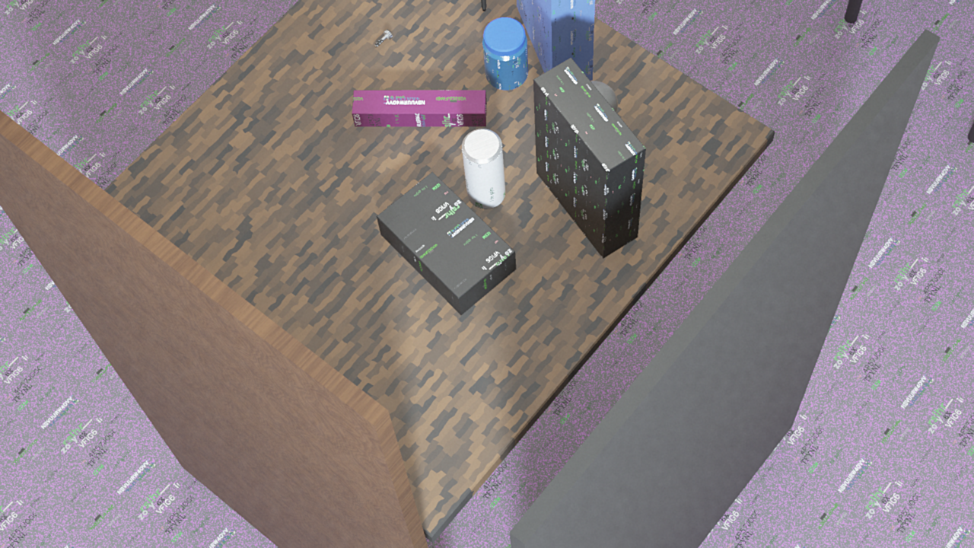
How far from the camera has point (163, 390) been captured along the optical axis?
2.319 metres

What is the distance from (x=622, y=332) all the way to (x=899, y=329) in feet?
1.782

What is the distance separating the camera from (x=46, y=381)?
307.0cm

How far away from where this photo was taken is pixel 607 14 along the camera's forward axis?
3.390 metres

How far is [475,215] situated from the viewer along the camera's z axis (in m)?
2.067

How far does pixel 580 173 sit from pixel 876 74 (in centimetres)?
152.4

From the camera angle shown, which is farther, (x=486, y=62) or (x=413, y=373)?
(x=486, y=62)

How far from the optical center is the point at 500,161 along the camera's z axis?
2039 mm

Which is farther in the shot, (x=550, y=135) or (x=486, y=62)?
(x=486, y=62)

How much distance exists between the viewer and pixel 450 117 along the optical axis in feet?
7.124

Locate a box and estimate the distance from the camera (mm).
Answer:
[420,108], 2168 mm

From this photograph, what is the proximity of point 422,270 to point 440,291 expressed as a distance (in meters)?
0.036

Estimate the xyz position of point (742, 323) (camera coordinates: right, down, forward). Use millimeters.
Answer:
(303, 59, 1830)

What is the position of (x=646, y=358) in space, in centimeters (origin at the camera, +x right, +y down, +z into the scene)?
(31.3, 16.5, 303.2)

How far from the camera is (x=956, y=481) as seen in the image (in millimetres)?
2895

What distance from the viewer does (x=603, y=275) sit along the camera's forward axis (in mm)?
2081

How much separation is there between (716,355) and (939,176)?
154.6cm

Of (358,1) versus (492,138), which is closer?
(492,138)
